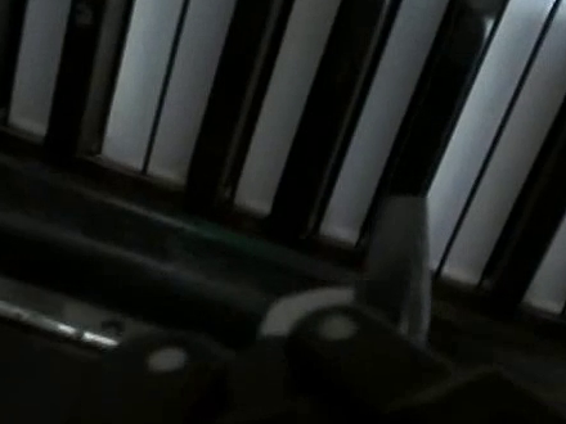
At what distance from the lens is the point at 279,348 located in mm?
123

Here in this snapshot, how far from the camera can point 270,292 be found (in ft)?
0.919

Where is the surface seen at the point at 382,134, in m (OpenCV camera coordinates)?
(0.028, -0.022, 0.272)

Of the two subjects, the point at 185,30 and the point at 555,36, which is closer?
the point at 555,36

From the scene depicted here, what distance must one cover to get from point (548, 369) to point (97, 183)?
5.64 inches

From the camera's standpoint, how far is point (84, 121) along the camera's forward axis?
0.941 feet

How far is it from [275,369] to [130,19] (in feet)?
0.578

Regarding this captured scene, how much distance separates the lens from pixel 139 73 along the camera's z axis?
11.12 inches

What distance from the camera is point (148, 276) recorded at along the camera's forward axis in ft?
0.909

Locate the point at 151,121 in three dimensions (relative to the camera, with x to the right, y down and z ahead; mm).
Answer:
(-37, -27, 290)

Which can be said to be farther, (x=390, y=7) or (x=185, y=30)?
(x=185, y=30)

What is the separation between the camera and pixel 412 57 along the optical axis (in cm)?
25.7

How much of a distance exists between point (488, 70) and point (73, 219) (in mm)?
122

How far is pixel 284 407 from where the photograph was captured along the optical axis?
11.6 cm

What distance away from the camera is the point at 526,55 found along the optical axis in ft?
0.815

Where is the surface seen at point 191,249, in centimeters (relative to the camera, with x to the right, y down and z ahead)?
(-2.5, 1.0, 28.4)

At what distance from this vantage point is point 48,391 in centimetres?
24.9

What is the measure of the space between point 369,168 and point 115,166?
2.99 inches

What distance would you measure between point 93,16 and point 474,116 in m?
0.105

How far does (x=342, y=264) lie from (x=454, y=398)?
0.637 feet
